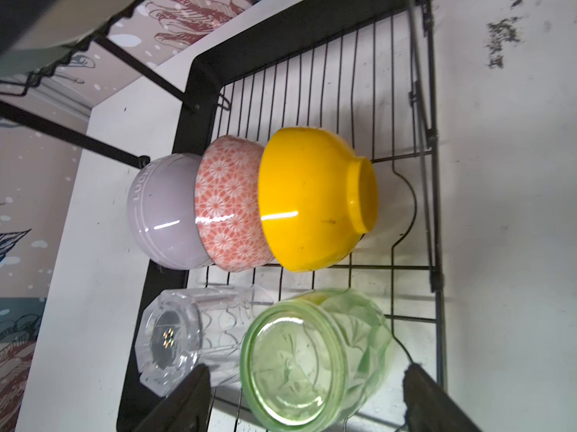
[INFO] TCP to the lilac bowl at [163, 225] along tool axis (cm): 14.1
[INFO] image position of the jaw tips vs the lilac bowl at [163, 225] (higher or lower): lower
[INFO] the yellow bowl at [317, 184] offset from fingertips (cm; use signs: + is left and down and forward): -0.9, -3.6, 9.8
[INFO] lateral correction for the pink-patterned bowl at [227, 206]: left
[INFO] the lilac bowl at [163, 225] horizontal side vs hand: left
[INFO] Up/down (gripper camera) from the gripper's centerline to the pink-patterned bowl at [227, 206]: up
